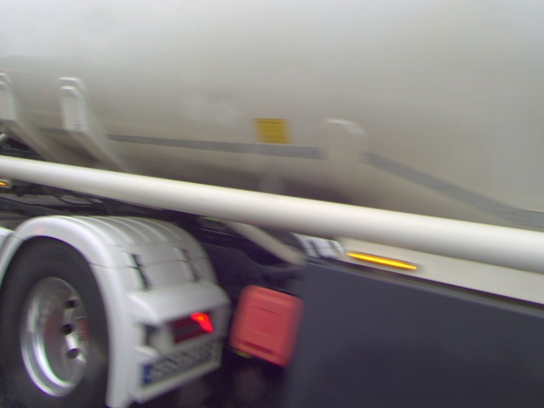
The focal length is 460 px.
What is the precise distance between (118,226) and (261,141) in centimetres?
243

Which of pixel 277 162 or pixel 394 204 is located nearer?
pixel 394 204

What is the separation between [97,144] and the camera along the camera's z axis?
10.2 ft

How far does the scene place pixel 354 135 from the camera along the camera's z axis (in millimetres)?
1819

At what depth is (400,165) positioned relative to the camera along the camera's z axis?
1.65 m

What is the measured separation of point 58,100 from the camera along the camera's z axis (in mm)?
2841

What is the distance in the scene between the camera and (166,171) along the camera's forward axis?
273 centimetres

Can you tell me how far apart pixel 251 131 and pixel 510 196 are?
1.11 m

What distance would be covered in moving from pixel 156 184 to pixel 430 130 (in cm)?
175

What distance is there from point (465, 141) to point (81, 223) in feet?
10.4

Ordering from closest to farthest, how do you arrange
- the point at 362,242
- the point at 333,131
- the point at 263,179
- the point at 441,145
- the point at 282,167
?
the point at 441,145, the point at 333,131, the point at 282,167, the point at 263,179, the point at 362,242

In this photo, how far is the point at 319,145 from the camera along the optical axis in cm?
181

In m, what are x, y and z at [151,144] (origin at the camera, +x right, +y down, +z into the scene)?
(-0.66, -0.32, 2.57)

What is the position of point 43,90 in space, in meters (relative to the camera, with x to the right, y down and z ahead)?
(-1.39, -0.67, 2.89)

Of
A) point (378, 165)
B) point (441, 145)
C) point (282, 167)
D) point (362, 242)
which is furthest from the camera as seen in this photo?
point (362, 242)

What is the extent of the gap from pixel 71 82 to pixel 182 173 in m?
0.79

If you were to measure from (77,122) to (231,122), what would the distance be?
4.19 feet

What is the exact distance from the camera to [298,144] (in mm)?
1922

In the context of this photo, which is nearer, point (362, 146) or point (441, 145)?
point (441, 145)

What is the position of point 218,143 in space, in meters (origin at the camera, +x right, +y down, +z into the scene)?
(-0.26, -0.29, 2.27)

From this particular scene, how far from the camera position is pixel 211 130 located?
225cm

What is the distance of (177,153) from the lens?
8.62 feet

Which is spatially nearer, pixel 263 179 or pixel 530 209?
pixel 530 209
